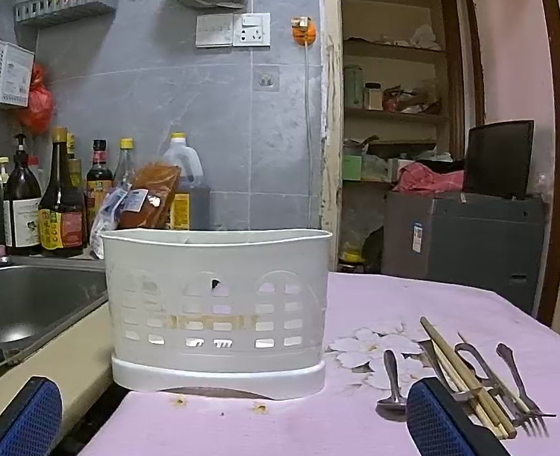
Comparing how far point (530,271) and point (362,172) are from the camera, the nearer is point (530,271).
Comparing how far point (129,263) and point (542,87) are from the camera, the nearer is point (129,263).
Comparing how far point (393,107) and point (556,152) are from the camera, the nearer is point (556,152).
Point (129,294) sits 0.3 meters from the camera.
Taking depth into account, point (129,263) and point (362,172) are 1.9 meters apart.
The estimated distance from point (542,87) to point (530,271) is 0.7 meters.
